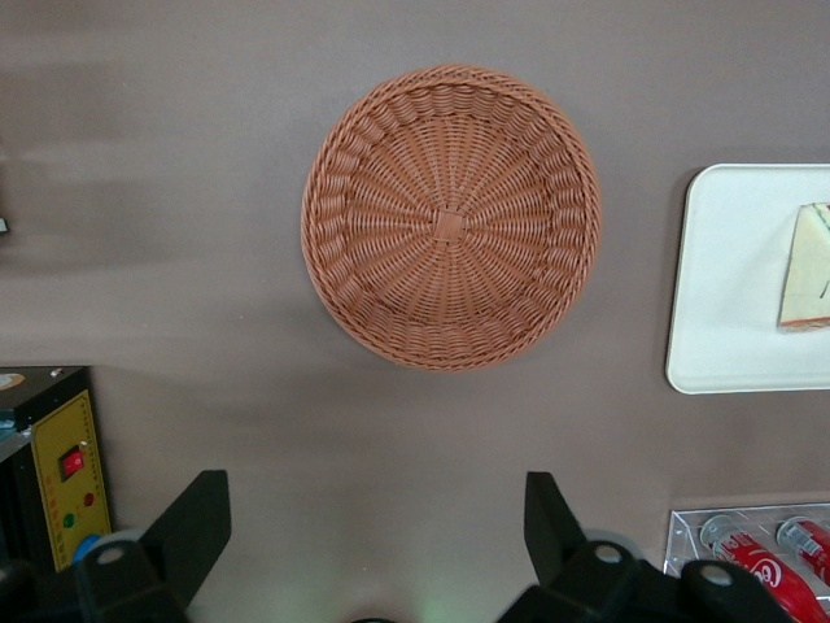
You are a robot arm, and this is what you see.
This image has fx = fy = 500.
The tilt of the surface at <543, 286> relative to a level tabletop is 51°.
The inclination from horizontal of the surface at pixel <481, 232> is 2°.
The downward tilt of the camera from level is 76°.
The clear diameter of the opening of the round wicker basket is 27.4 centimeters.
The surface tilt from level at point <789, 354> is 0°.
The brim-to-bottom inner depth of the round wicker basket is 4.9 centimeters.
